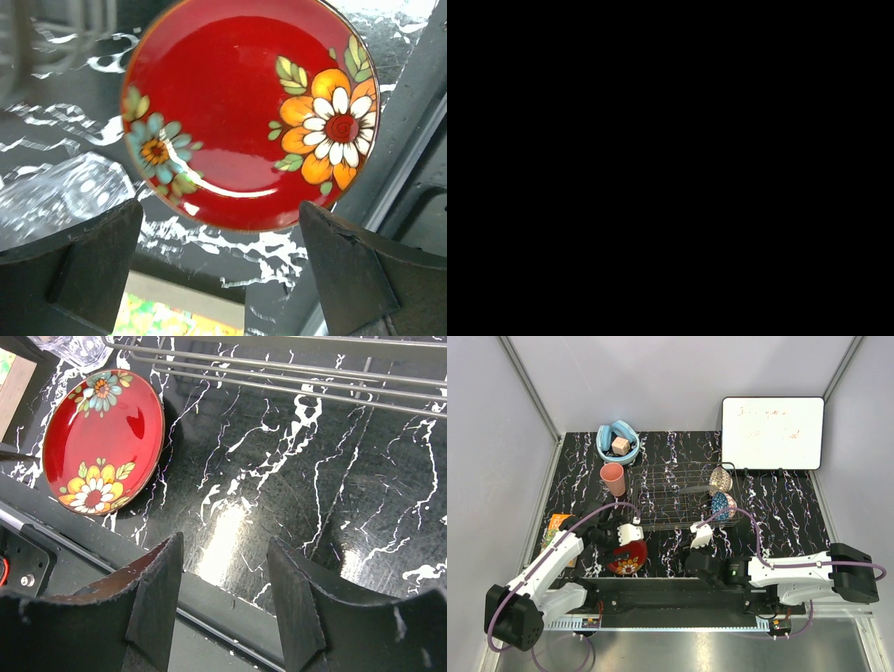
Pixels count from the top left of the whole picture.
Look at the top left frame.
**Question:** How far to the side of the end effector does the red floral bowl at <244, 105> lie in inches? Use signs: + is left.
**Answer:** -0.6

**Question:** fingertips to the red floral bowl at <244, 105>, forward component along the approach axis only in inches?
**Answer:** 2.5

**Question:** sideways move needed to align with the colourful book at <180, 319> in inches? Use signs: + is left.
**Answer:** 1.5

